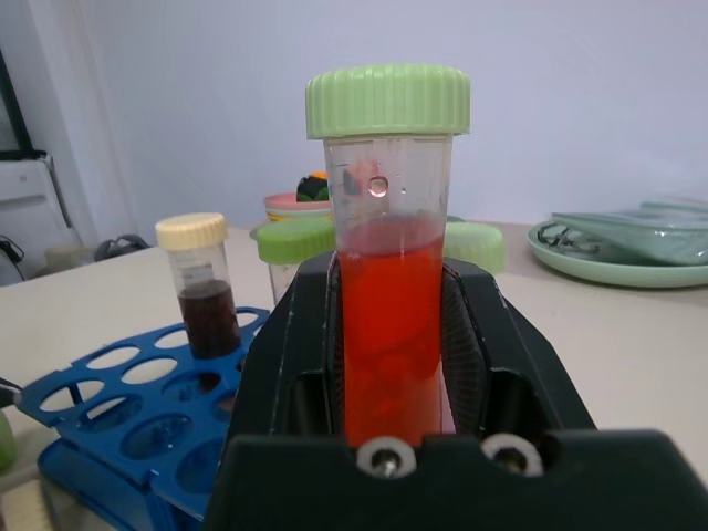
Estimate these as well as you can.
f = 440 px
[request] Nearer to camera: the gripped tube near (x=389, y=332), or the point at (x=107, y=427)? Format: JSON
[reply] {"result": "gripped tube near (x=389, y=332)"}
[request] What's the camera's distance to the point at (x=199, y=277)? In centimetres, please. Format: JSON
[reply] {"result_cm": 21.2}
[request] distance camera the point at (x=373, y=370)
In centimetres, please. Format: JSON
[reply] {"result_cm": 9.2}
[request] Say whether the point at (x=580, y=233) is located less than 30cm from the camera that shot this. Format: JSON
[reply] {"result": false}
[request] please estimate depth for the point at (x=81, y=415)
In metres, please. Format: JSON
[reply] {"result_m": 0.190}
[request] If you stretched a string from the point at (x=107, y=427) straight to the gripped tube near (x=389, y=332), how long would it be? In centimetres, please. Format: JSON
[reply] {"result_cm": 16.0}
